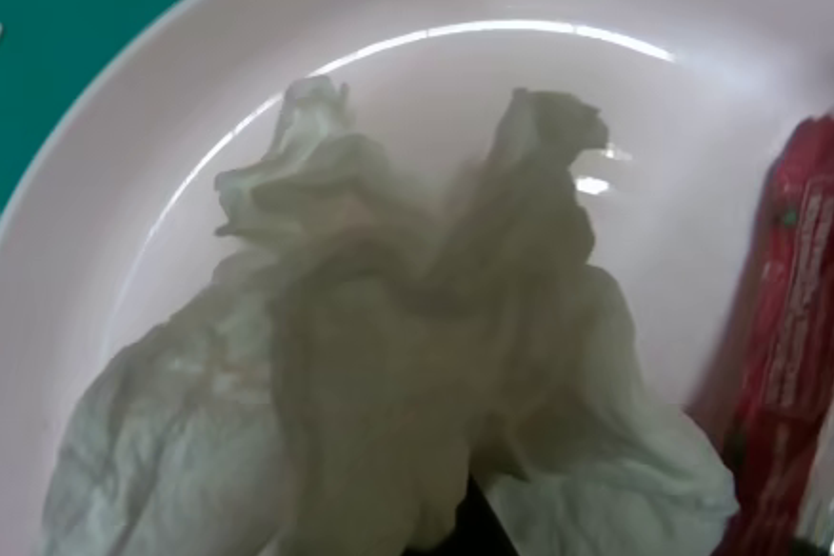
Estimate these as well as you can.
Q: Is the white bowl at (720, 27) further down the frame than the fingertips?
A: No.
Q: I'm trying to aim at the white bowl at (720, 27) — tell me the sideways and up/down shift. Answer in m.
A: 0.050 m to the right; 0.062 m up.
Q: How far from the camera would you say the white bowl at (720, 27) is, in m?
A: 0.101 m.
